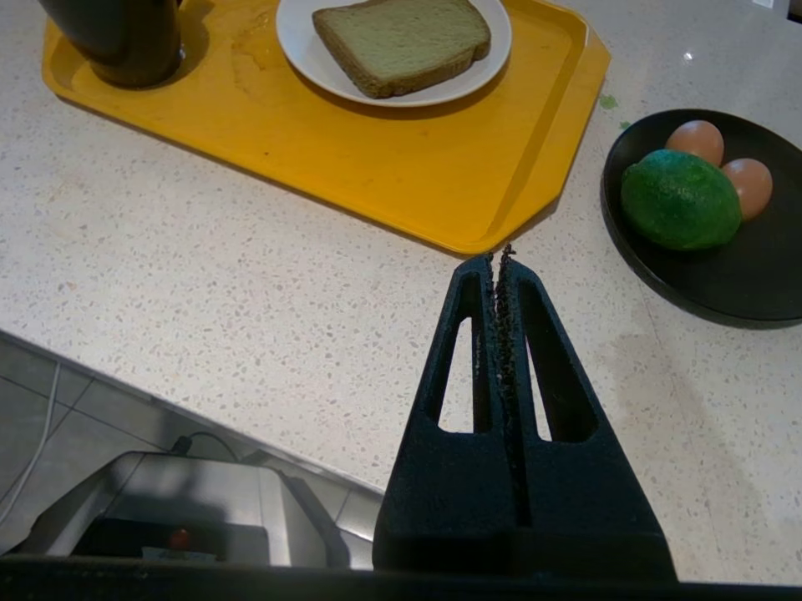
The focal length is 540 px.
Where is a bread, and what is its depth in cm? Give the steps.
Position in the image: (403, 44)
Endpoints: (334, 57), (487, 27)
Size in the image = √((487 - 334)² + (57 - 27)²) = 156 px
Actual size ≈ 13.4 cm
Depth = focal length × actual size / size in the image = 540 × 13.4 / 156 = 46.4 cm
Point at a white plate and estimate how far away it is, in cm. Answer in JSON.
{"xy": [307, 53], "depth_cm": 44.3}
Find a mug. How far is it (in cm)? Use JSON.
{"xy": [122, 32], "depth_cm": 37.6}
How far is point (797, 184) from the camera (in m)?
0.437
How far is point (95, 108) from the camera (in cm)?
40.2
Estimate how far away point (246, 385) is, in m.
0.329
